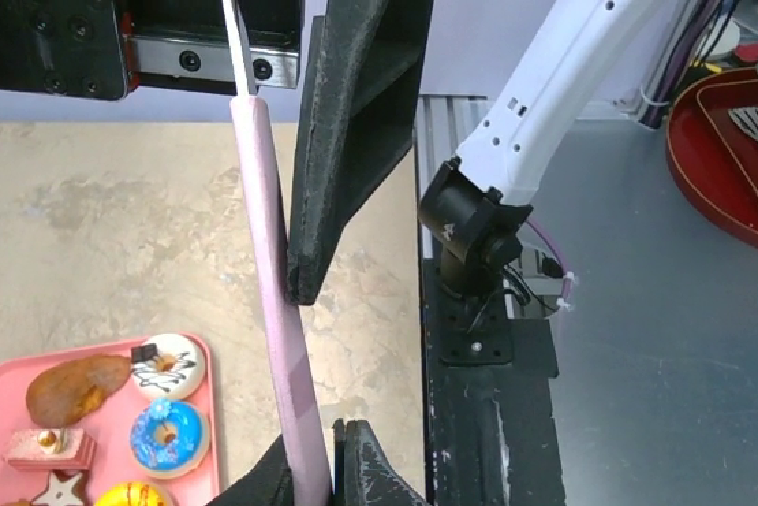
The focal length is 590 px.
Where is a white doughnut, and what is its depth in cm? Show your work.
Position in the image: (170, 375)
Edge pixels: (131, 367), (204, 367)
Apparent span = 204 - 131 = 73 px
True span ~ 6.5 cm
Depth = focal length * true span / apparent span = 590 * 6.5 / 73 = 52.5 cm
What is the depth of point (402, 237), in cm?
65.0
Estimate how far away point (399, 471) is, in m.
0.516
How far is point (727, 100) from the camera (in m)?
0.713
